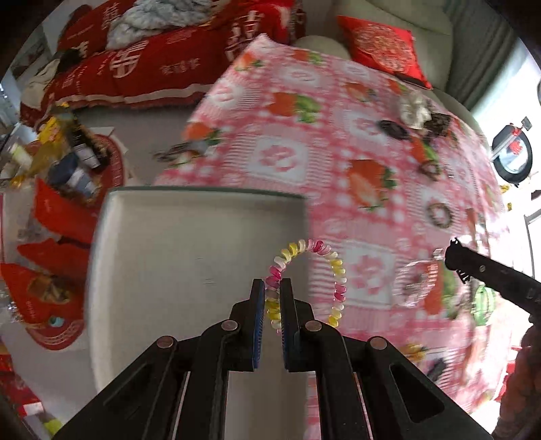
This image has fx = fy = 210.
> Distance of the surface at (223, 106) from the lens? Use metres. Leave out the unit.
0.284
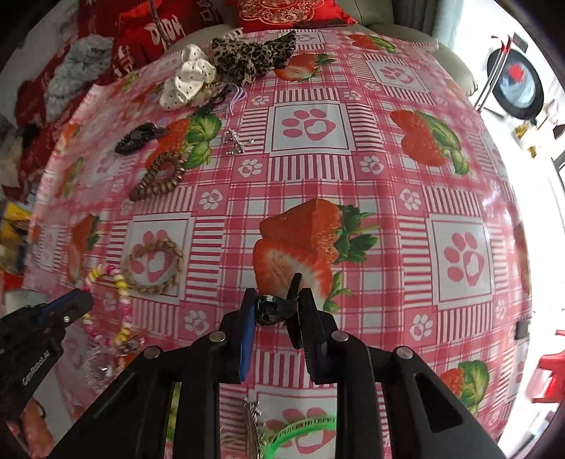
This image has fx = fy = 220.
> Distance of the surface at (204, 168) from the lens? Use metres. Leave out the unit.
0.174
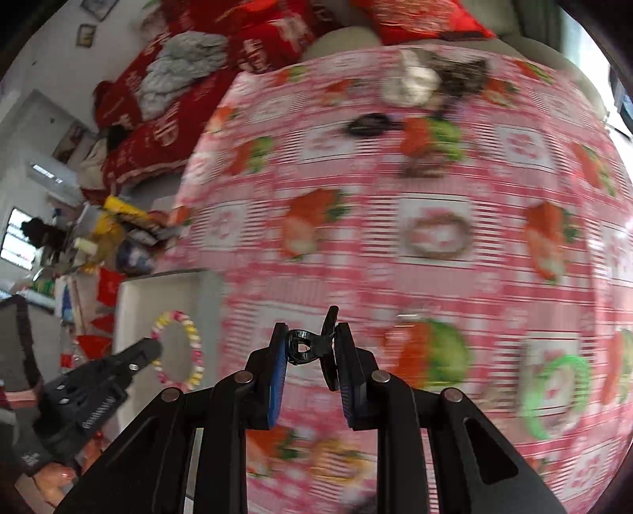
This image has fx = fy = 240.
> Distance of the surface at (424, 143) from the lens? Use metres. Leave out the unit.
0.224
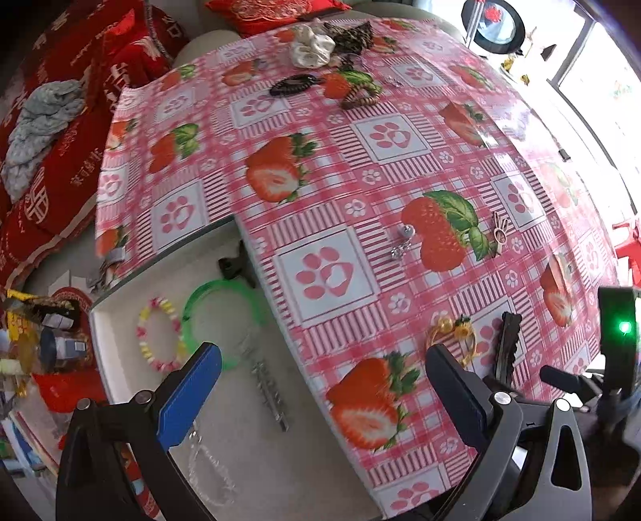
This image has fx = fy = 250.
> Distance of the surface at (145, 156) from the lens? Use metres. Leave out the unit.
0.260
